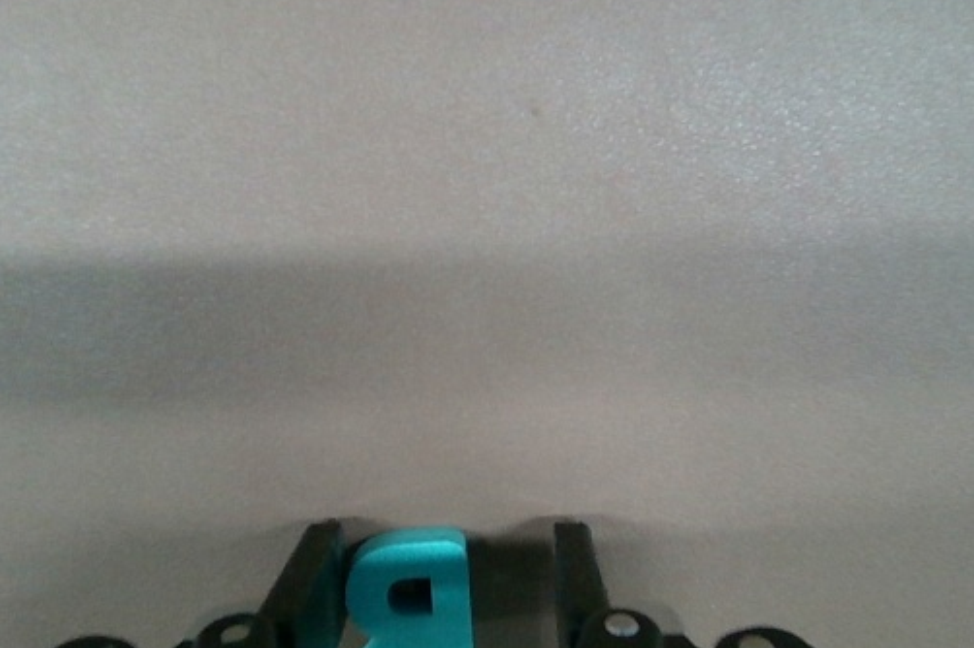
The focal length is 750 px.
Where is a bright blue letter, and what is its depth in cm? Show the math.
Pixel: (422, 561)
Opposite edges: (353, 619), (470, 612)
Size in pixels = √((470 - 353)² + (619 - 612)²) = 117 px
True size ≈ 2.3 cm
Depth = focal length × true size / size in pixels = 750 × 2.3 / 117 = 14.7 cm
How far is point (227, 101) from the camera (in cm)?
14.8
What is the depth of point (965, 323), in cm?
15.7
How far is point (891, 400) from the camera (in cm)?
15.7
